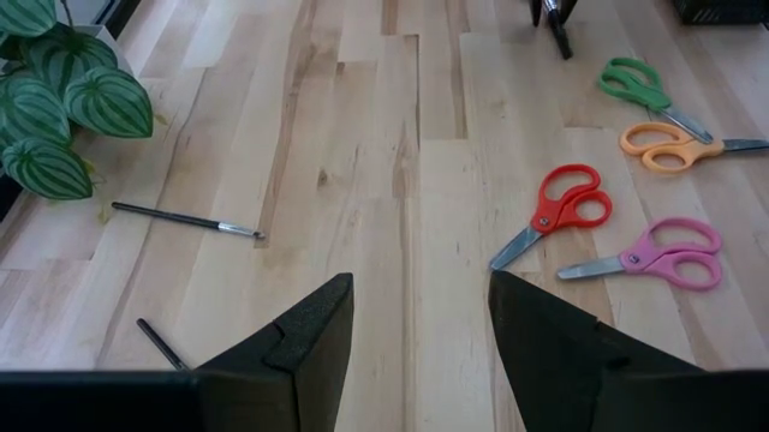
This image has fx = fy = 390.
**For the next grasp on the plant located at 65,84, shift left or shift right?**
left

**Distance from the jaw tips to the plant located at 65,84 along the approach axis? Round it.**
roughly 23 centimeters

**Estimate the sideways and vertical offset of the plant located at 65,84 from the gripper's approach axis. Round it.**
left 27 centimeters, then up 5 centimeters

